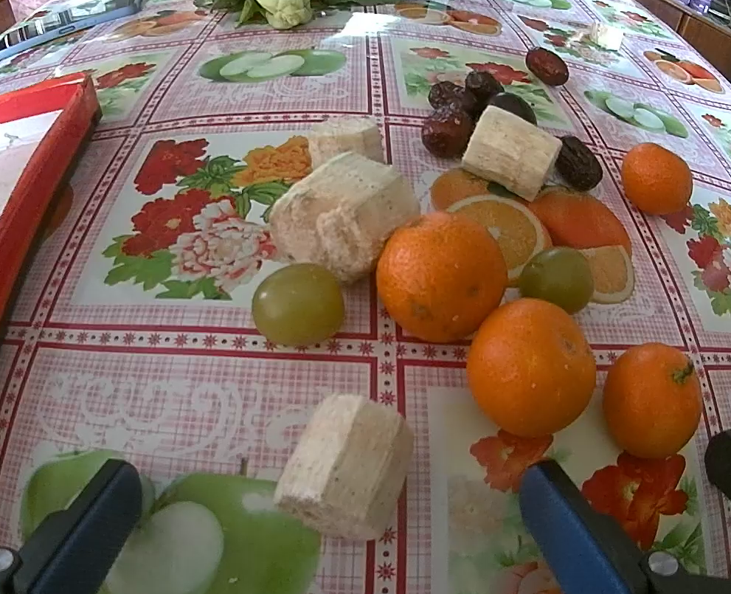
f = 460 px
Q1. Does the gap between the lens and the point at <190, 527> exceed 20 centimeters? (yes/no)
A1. No

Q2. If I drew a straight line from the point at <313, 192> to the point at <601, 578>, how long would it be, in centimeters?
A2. 11.7 centimeters

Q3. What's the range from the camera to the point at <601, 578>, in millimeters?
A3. 64 millimeters

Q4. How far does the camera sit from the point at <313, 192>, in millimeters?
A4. 124 millimeters

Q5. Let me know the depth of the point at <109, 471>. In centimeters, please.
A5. 8.9 centimeters

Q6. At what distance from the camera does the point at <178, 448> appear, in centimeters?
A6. 10.9 centimeters

